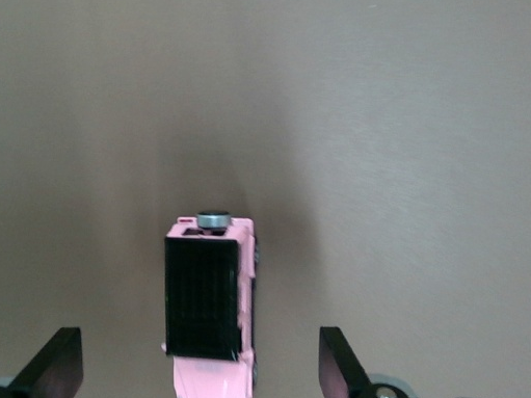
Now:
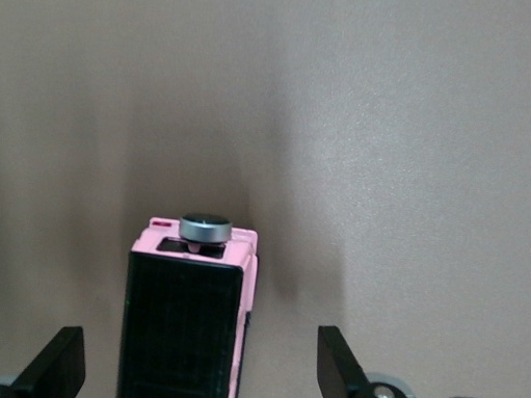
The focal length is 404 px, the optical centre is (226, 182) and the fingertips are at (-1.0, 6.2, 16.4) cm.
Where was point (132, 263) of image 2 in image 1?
[167, 245]
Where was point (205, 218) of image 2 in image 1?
[213, 212]
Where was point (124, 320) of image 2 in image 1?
[165, 284]
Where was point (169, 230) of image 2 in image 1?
[191, 223]
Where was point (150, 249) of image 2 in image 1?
[177, 235]
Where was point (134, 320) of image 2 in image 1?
[172, 283]
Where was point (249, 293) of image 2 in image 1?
[249, 262]
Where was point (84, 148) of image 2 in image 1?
[128, 170]
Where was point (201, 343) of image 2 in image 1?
[216, 293]
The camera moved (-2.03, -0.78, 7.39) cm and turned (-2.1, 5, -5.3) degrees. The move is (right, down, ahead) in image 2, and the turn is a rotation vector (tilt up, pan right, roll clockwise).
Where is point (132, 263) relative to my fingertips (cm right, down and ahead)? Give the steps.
Match in image 1: (167, 245)
Lens distortion: small
Without the rotation = (167, 245) rotated by (2.1, -5, 5.3) degrees = (126, 223)
Parallax in y = 223 - 263 = -40 px
Pixels from centre = 223 - 182 = 41 px
Depth = (focal length · move down - pixels from centre · move ahead) / parallax = (404 · (-0.78) - 41 · 7.39) / (-40) = (-315.12 - 302.99) / (-40) = -618.11 / (-40) = 15.5 cm
Right of the camera = (x - centre x) · depth / focal length = (132 - 226) · 15.5 / 404 = -3.6 cm
Down from the camera = (y - centre y) · depth / focal length = (263 - 182) · 15.5 / 404 = 3.1 cm
From the fingertips = (right, down, depth) - fingertips = (-3.6, 3.1, 15.5) - (-1.0, 6.2, 16.4) = (-2.6, -3.1, -0.9) cm
Between the fingers? no
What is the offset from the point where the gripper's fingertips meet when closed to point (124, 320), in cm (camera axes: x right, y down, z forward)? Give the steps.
Match in image 1: (165, 284)
Lens distortion: small
Without the rotation = (165, 284) rotated by (2.1, -5, 5.3) degrees = (120, 262)
Parallax in y = 262 - 320 = -58 px
Pixels from centre = 262 - 182 = 80 px
Depth = (focal length · move down - pixels from centre · move ahead) / parallax = (404 · (-0.78) - 80 · 7.39) / (-58) = (-315.12 - 591.2) / (-58) = -906.32 / (-58) = 15.6 cm
Right of the camera = (x - centre x) · depth / focal length = (124 - 226) · 15.6 / 404 = -3.9 cm
Down from the camera = (y - centre y) · depth / focal length = (320 - 182) · 15.6 / 404 = 5.3 cm
From the fingertips = (right, down, depth) - fingertips = (-3.9, 5.3, 15.6) - (-1.0, 6.2, 16.4) = (-2.9, -0.9, -0.8) cm
Between the fingers? maybe
